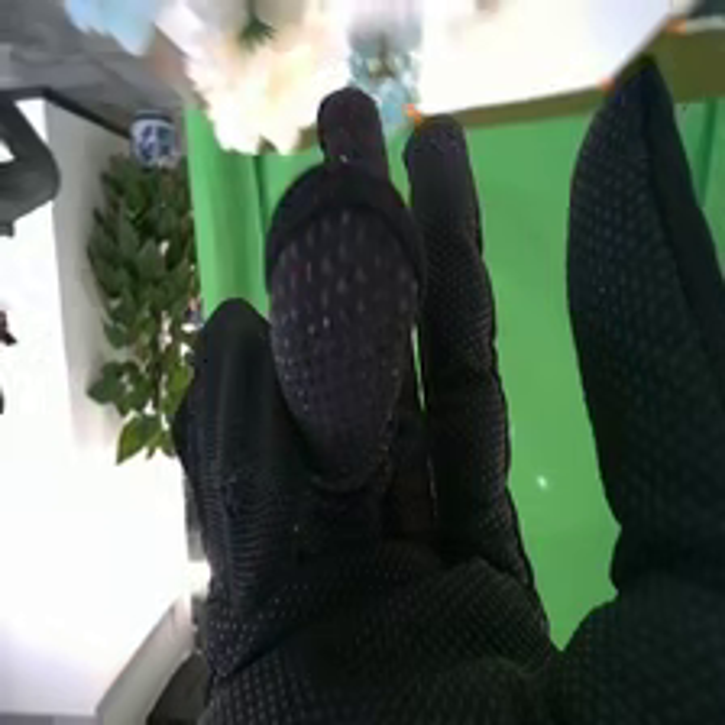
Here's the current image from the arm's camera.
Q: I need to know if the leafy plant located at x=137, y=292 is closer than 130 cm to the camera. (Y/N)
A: N
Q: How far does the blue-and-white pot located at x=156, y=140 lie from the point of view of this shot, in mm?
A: 2481
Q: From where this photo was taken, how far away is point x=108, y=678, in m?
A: 2.627
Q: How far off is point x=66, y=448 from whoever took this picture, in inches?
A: 93.6
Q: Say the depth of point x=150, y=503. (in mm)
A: 2934
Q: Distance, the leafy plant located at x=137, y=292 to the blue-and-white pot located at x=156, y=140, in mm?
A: 609
